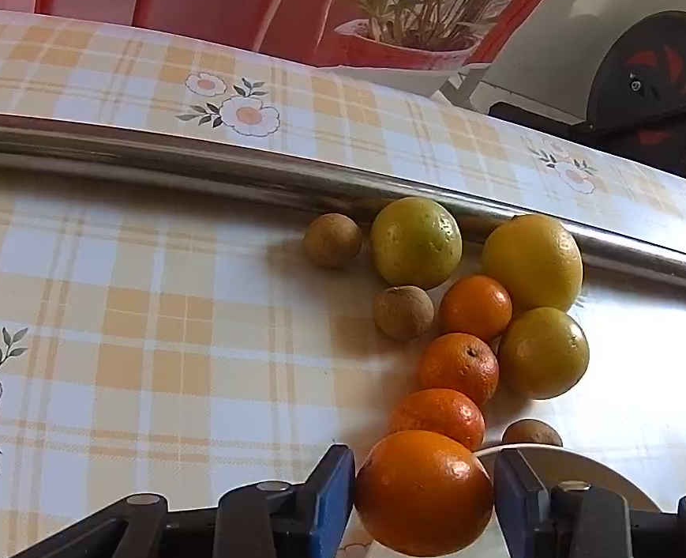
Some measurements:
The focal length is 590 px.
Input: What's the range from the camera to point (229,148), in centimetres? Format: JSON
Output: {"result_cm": 28.8}
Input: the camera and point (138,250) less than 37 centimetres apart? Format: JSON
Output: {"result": true}
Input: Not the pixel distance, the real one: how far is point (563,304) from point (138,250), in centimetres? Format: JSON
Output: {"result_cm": 21.8}
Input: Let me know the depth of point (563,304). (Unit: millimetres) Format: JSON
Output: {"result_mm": 300}
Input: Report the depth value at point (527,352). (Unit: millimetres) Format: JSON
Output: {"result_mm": 274}
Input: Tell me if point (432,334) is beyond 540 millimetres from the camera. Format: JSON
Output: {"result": false}
